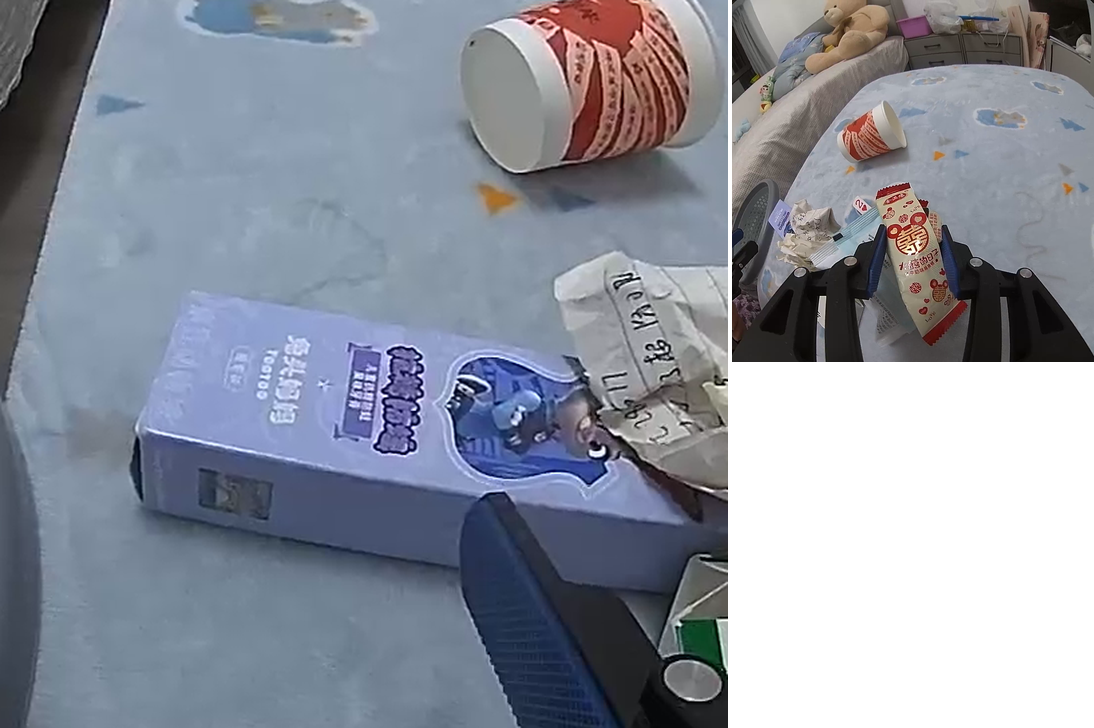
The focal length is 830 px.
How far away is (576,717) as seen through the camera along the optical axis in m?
0.081

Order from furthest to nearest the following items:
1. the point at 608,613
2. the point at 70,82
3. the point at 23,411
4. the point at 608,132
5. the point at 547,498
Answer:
the point at 70,82
the point at 608,132
the point at 23,411
the point at 547,498
the point at 608,613

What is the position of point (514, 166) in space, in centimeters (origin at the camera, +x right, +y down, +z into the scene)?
(5.5, -6.9, 28.6)

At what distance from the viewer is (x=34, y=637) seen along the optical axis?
0.160m

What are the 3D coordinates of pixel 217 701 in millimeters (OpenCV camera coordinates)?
(-28, 71, 160)

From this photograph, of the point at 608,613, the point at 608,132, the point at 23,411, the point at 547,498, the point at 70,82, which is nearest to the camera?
the point at 608,613

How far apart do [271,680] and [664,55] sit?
0.235 metres

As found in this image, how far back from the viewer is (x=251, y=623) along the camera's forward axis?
173 millimetres

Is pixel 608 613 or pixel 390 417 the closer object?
pixel 608 613

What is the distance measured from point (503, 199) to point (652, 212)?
0.199 feet

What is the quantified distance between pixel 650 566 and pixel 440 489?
0.057 m

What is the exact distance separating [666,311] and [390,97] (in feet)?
0.590

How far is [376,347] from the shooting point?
7.35 inches

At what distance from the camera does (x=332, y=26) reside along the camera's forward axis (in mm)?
349

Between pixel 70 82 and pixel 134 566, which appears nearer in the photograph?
pixel 134 566

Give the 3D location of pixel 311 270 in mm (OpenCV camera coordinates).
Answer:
(-15, -28, 246)

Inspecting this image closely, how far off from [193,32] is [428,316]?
0.181 metres

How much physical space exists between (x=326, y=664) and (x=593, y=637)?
0.311ft

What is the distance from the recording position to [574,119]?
261 mm

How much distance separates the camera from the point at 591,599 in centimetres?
9.4

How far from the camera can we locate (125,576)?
0.573ft

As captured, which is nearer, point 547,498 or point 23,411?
point 547,498

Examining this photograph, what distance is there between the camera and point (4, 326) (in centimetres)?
74.4
